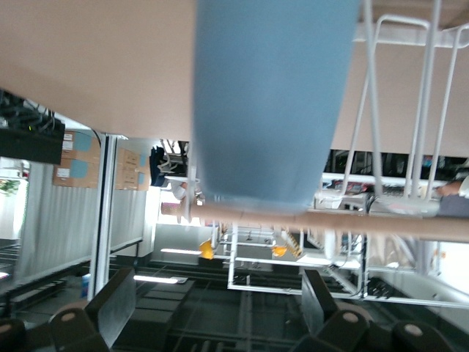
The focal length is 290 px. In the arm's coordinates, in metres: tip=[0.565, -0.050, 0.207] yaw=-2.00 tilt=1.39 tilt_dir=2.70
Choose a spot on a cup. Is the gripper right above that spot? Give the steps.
Cup: pixel (270, 102)
Spot straight below the gripper: (231, 143)
Gap right in the image ≈ 0.022 m
Gap up in the image ≈ -0.004 m
Image right, in the arm's axes = (cos(yaw), sin(yaw)) = (cos(-2.00), sin(-2.00)) = (-0.416, -0.909)
Image up, in the arm's axes = (-sin(yaw), cos(yaw)) = (0.909, -0.416)
Move = gap right × image right + gap up × image up = 0.022 × (-0.416, -0.909) + (-0.004) × (0.909, -0.416) = (-0.013, -0.018) m
New position = tip + move = (0.565, -0.050) + (-0.013, -0.018) = (0.552, -0.068) m
Distance to move = √((-0.013)² + (-0.018)²) = 0.022 m
Lined up (within 0.02 m)? 0.022 ≥ 0.02, so no
